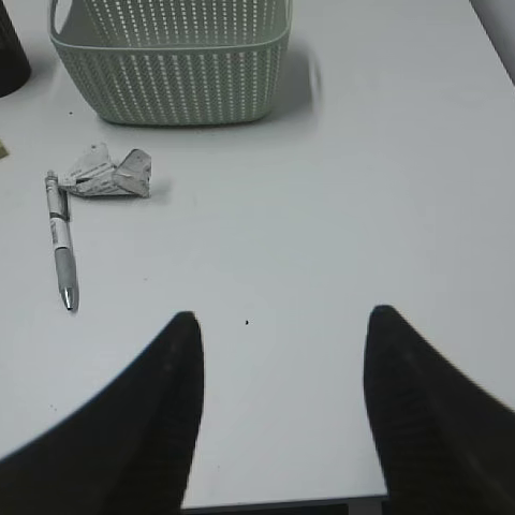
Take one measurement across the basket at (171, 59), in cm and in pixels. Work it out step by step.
Actual size ≈ 18.5 cm
Edge pixels: (62, 63), (282, 63)
Size in pixels = 282 - 62 = 220 px
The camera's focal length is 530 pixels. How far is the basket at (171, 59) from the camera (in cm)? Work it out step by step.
Depth = focal length × actual size / size in pixels = 530 × 18.5 / 220 = 44.6 cm
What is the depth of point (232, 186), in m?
0.455
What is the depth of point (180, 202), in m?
0.444
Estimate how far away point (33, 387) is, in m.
0.344
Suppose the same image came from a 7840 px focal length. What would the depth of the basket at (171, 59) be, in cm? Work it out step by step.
Depth = focal length × actual size / size in pixels = 7840 × 18.5 / 220 = 659.3 cm
